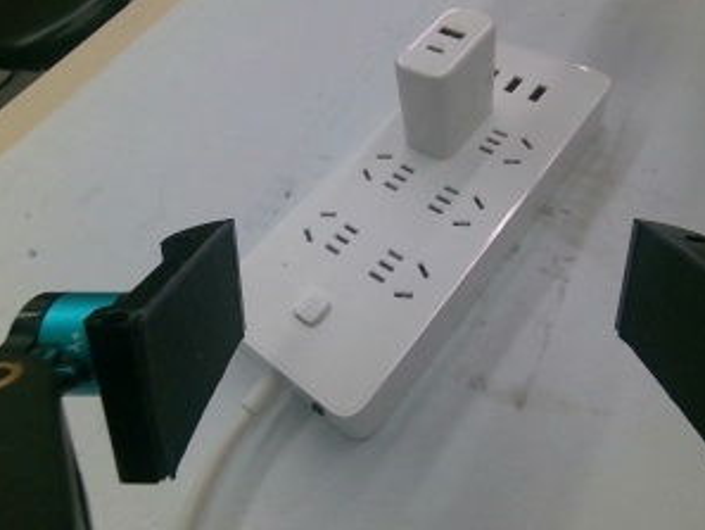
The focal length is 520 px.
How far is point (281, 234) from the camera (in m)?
0.235
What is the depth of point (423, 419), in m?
0.208
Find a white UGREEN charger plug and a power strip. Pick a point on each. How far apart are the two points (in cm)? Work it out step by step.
White UGREEN charger plug: pixel (445, 62), depth ≈ 21.3 cm
Power strip: pixel (364, 276), depth ≈ 21.6 cm
Offset across the image ≈ 9.5 cm
Depth offset = 21.6 - 21.3 = 0.3 cm
Total distance = √(offset across the image² + depth offset²) = √(9.5² + 0.3²) = 9.5 cm
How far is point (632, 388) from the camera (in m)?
0.204
